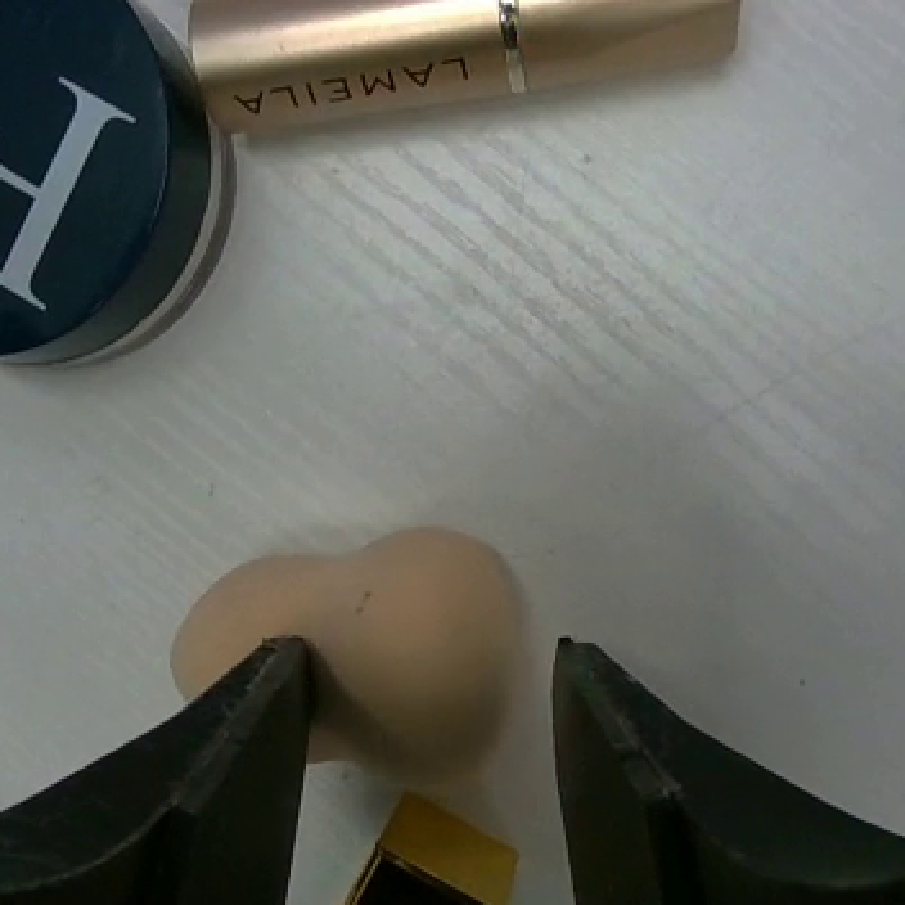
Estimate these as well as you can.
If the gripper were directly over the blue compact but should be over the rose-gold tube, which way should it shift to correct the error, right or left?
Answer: Right.
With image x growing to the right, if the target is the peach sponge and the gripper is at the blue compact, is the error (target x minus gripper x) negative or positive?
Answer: Positive.
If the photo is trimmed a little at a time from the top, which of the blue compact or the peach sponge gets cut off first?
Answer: The blue compact.
